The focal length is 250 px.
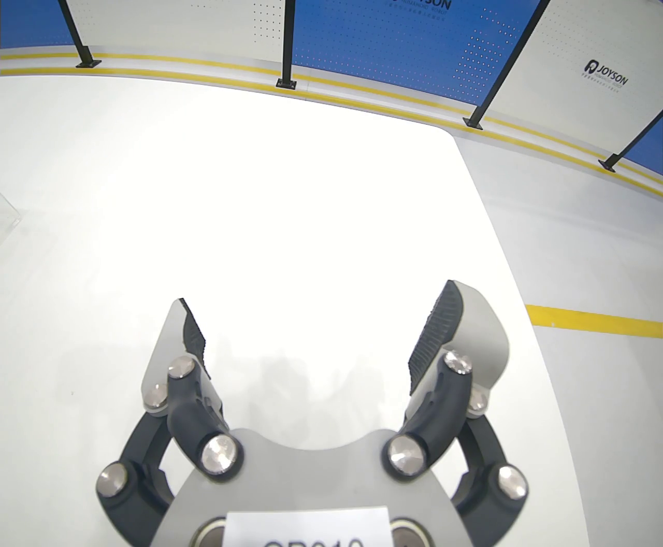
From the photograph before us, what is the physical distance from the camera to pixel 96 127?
31.4 cm

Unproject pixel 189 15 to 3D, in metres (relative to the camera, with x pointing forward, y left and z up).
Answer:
(1.289, 0.727, 1.386)

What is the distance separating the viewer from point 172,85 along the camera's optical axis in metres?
0.383

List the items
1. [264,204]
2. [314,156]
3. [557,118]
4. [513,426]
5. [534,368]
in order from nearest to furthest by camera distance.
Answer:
[513,426]
[534,368]
[264,204]
[314,156]
[557,118]

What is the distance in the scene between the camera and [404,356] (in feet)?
0.653

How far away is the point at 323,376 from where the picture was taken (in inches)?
7.24

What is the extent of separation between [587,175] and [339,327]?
2.886 metres

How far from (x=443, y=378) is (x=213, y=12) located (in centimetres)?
198.1

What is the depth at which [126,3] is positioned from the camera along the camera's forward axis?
1.195 m

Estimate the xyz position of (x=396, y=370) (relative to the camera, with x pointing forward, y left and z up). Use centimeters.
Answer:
(19.2, -5.6, -7.9)

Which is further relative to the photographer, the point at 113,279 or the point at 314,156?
the point at 314,156

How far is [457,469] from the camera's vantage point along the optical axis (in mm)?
159

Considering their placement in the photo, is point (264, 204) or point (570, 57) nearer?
point (264, 204)

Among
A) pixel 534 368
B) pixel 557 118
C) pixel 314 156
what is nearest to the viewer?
pixel 534 368

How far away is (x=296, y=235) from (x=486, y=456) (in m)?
0.219

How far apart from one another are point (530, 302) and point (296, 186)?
129.6 centimetres

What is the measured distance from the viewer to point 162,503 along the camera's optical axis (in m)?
0.061

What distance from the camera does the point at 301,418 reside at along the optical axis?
16.8cm

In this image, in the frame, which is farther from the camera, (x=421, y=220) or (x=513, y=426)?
(x=421, y=220)

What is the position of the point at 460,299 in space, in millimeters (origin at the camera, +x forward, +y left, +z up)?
(82, -45, -11)

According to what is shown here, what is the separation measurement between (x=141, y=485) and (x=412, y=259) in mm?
247

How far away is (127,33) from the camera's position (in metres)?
1.330

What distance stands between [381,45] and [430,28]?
29.8cm
